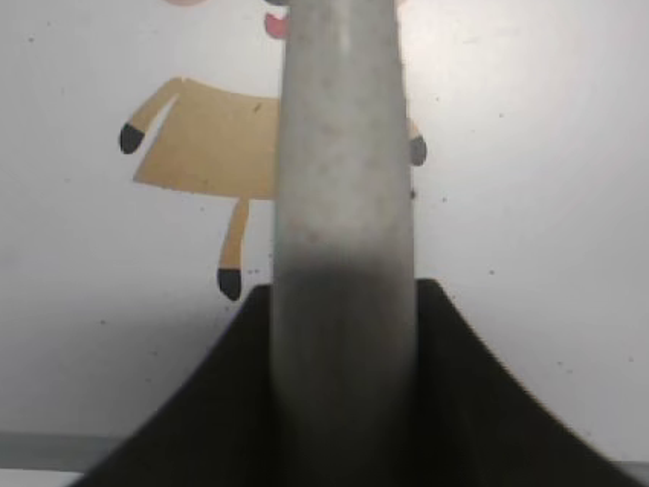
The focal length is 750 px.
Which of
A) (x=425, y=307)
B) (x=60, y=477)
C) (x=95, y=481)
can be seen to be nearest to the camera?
(x=95, y=481)

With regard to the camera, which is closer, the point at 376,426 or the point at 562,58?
the point at 376,426

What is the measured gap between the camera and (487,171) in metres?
0.16

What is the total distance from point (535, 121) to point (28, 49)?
115 millimetres

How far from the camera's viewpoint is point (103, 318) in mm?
172

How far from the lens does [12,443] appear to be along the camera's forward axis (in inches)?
6.88

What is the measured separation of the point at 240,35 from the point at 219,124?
0.80 inches

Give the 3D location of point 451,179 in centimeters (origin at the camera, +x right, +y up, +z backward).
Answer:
(2.8, 1.4, -16.3)

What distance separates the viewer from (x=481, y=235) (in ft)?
0.54

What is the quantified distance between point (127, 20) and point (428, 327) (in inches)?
4.24

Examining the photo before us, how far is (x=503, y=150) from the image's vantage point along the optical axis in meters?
0.16

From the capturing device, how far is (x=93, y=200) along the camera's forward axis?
171mm

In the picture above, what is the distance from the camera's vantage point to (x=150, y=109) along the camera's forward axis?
0.17m

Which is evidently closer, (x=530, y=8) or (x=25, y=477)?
(x=530, y=8)

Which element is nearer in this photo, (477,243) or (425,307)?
(425,307)

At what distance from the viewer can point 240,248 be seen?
0.17m

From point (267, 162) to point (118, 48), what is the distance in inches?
1.68

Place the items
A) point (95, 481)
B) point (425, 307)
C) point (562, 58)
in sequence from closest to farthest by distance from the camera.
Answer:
point (95, 481) < point (425, 307) < point (562, 58)

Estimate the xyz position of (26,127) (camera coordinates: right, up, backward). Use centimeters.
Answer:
(-6.7, 2.6, -17.1)

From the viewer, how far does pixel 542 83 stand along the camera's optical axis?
0.16 metres

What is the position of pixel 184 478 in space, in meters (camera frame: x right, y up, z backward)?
(-0.013, -0.022, -0.073)

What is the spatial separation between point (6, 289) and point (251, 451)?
0.365 feet
